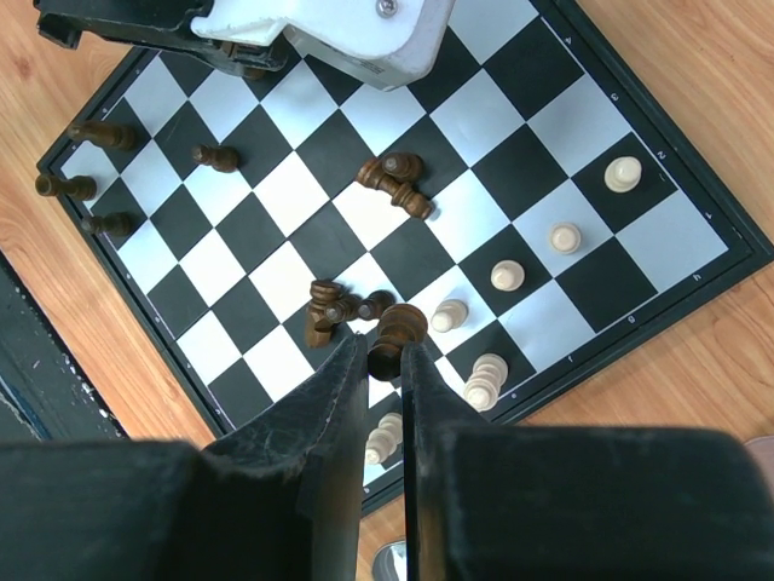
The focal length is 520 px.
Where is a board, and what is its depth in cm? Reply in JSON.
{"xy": [530, 108], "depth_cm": 25.8}
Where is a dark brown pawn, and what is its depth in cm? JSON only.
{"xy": [78, 188], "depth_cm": 33.2}
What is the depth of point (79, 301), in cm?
38.3
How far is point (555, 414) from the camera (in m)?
0.29
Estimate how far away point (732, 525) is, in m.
0.03
